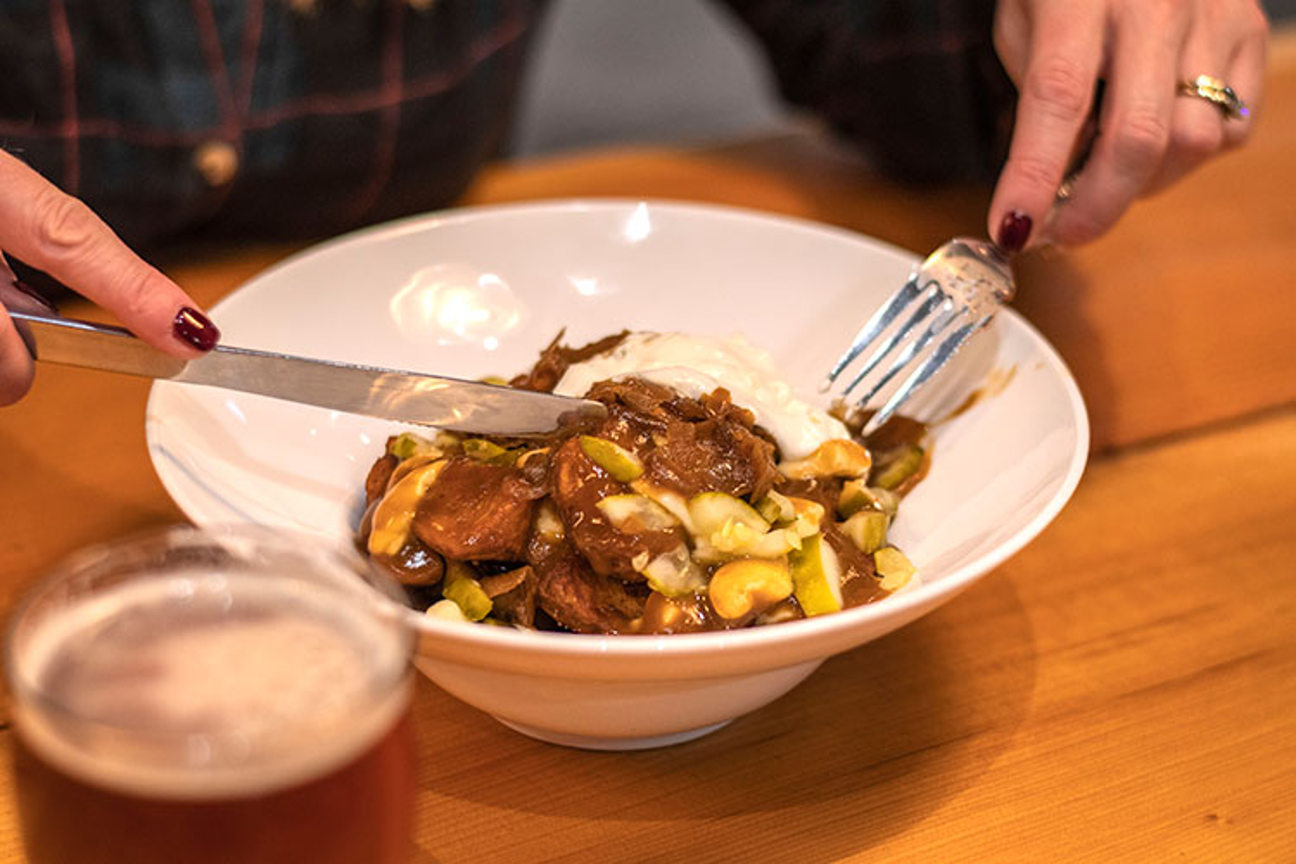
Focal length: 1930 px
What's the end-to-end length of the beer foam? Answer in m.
0.074
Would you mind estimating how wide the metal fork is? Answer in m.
0.026
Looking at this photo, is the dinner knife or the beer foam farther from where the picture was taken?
dinner knife
